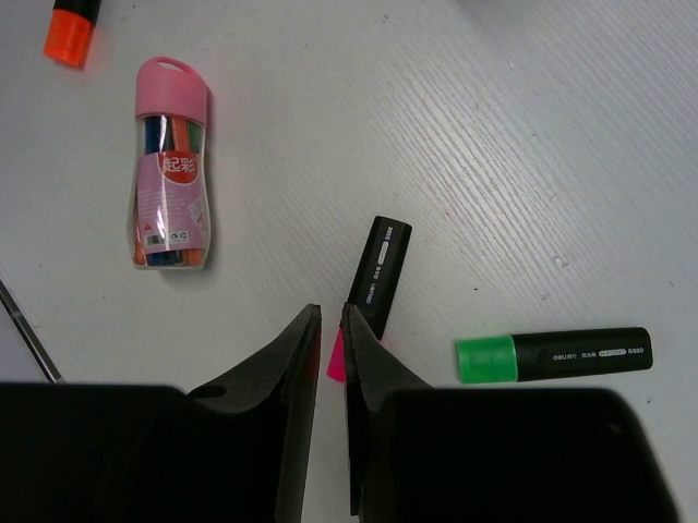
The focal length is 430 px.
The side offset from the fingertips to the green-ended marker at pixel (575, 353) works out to 5.2 inches to the right.
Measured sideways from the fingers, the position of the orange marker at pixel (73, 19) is 7.4 inches to the left.
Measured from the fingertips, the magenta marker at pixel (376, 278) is 4.4 inches away.
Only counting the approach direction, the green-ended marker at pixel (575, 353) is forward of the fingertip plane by 1.3 inches.
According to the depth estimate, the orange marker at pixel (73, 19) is 11.6 inches from the camera.
